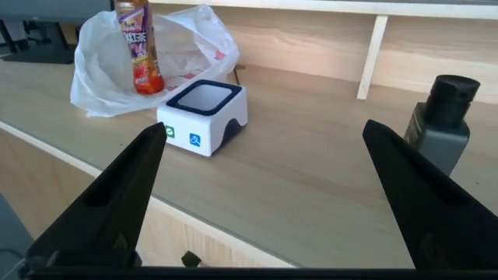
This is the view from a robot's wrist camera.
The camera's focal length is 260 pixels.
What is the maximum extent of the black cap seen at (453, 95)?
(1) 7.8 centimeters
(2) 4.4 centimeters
2
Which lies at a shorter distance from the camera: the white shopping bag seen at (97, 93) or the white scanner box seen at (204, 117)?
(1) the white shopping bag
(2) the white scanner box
2
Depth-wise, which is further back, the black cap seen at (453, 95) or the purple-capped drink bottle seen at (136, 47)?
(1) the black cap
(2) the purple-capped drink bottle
2
